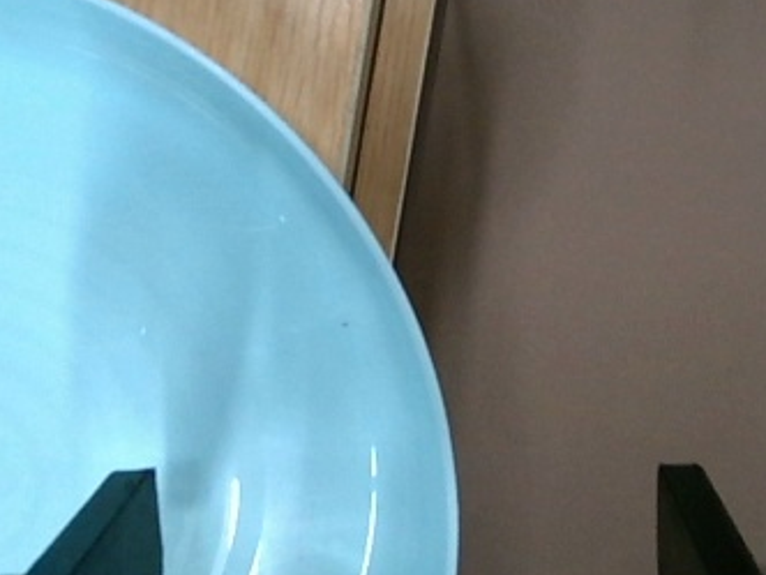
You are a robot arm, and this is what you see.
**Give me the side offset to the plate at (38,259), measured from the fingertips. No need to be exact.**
0.06 metres to the left

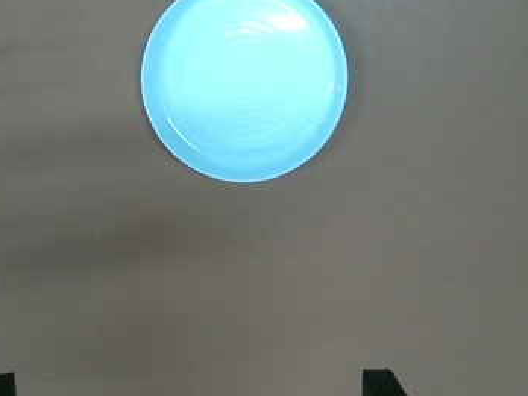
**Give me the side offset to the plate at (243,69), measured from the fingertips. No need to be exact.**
0.03 metres to the right

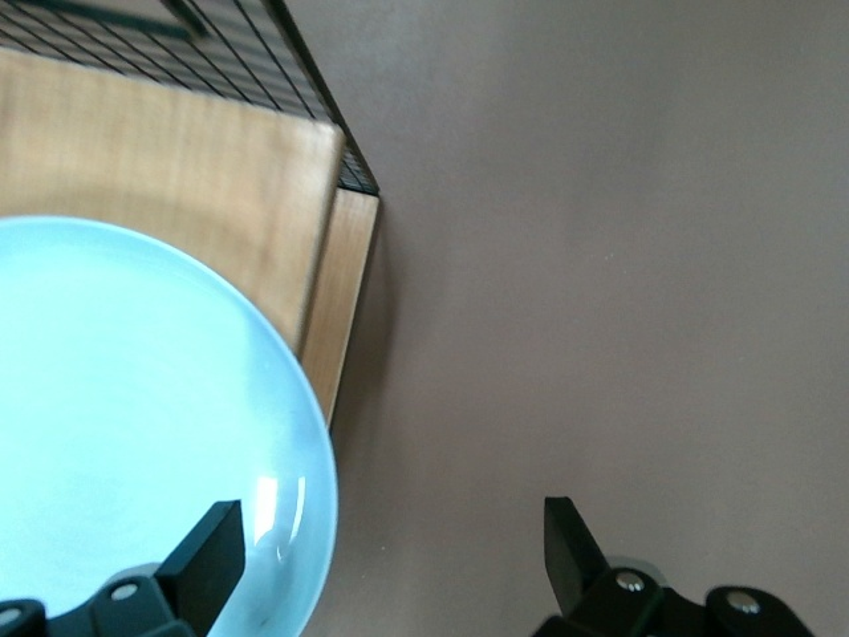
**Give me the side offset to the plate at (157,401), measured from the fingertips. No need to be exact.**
0.08 metres to the left

